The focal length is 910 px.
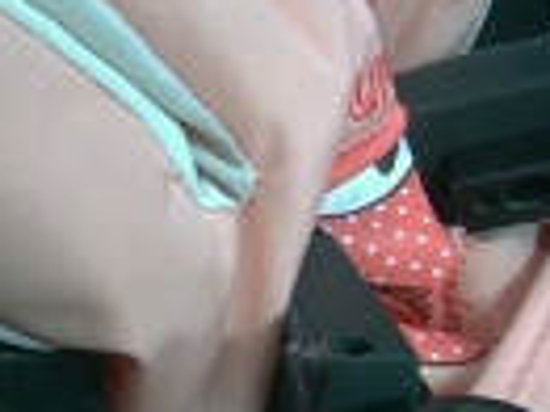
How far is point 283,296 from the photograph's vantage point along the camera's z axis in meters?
0.09

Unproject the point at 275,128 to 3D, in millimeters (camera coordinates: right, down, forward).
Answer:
(0, -7, 82)

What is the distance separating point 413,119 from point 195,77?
0.102 ft

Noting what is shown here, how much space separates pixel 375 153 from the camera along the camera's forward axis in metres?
0.10

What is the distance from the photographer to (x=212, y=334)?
8.3 centimetres

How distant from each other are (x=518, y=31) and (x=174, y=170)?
85 millimetres

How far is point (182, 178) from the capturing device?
8.0 centimetres

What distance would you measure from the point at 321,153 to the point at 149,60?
1.8 cm

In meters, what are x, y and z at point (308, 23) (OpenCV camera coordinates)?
(0.002, -0.016, 0.085)

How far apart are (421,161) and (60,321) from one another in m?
0.05

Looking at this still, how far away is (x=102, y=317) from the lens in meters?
0.08

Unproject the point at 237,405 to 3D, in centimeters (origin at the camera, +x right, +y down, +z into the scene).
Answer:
(-0.4, 1.9, 8.6)

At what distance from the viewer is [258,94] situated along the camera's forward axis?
81 millimetres

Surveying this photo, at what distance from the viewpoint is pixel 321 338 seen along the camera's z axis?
8.1cm

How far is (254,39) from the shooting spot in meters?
0.08

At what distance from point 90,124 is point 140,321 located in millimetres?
17

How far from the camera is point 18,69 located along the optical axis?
73 millimetres
